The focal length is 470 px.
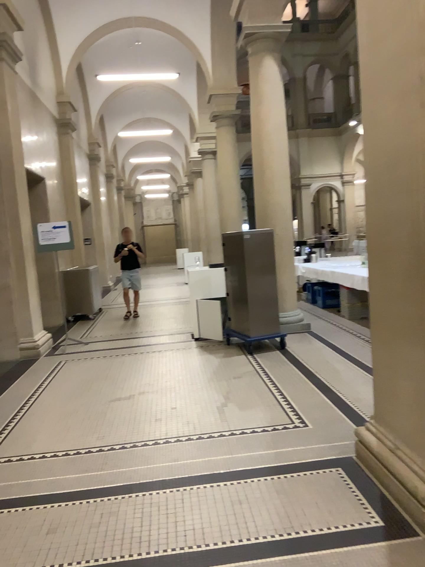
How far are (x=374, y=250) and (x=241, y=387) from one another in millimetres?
2238

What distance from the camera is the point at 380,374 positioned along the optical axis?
2.68 meters

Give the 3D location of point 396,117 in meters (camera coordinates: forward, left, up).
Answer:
(2.29, -0.89, 0.80)

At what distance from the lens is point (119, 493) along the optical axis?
8.96 feet

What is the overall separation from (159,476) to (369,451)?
1.26 metres

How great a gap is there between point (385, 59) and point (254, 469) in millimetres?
2406

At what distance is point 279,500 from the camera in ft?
8.32

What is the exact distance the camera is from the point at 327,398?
3.99 meters

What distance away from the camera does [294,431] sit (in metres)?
3.38

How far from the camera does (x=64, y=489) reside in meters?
2.83

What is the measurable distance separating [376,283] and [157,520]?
5.67ft

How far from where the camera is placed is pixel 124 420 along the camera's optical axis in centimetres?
383

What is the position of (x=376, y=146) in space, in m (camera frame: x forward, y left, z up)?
(2.53, -0.87, 0.73)

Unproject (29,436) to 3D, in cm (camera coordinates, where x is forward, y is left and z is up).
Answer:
(368, 144, -120)

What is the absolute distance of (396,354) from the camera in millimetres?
2479

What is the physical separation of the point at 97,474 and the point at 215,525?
0.97 meters

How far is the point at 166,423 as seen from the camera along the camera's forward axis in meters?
3.72
